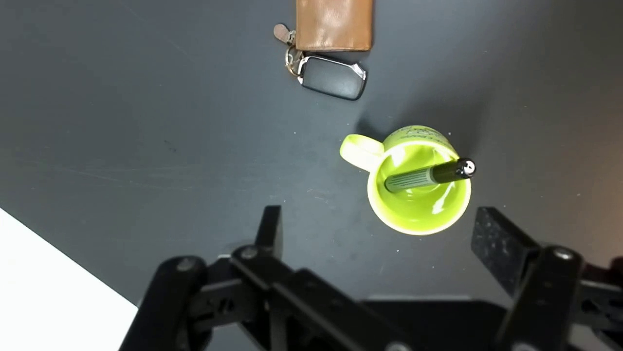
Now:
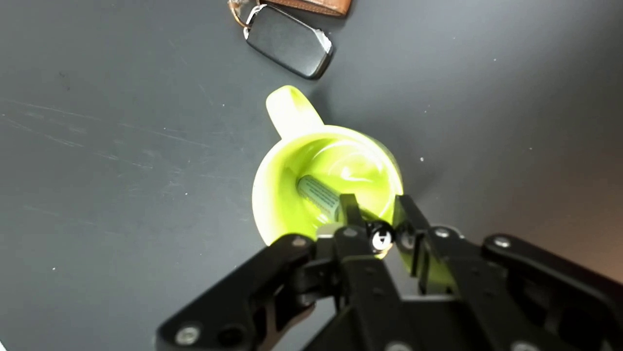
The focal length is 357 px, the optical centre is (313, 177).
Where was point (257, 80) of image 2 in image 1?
[315, 109]
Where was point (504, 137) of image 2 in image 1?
[505, 103]
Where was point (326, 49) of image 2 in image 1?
[362, 77]
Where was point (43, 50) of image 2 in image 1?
[147, 128]
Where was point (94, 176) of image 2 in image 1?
[213, 206]
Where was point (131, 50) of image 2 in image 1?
[215, 111]
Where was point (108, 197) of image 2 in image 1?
[228, 218]
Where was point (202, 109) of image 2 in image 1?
[280, 139]
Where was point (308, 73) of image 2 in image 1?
[353, 96]
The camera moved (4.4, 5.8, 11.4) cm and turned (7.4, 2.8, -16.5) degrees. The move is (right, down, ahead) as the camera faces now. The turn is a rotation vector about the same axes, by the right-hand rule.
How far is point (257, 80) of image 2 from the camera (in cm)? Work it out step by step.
Match in image 1: (315, 109)
Lens distortion: small
With the camera's turn undone = (315, 109) rotated by (-7.4, -2.8, 16.5) degrees = (310, 156)
Parallax in y = 156 - 80 = 76 px
Pixels from centre = 156 - 177 = -21 px
Depth = (focal length · move down - pixels from centre · move ahead) / parallax = (357 · 5.8 - (-21) · 11.4) / 76 = (2070.6 - (-239.4)) / 76 = 2310 / 76 = 30.4 cm
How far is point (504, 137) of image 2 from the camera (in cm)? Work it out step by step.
Match in image 1: (505, 103)
Lens distortion: small
With the camera's turn undone = (505, 103) rotated by (-7.4, -2.8, 16.5) degrees = (488, 204)
Parallax in y = 204 - 137 = 67 px
Pixels from centre = 204 - 177 = 27 px
Depth = (focal length · move down - pixels from centre · move ahead) / parallax = (357 · 5.8 - 27 · 11.4) / 67 = (2070.6 - 307.8) / 67 = 1762.8 / 67 = 26.3 cm
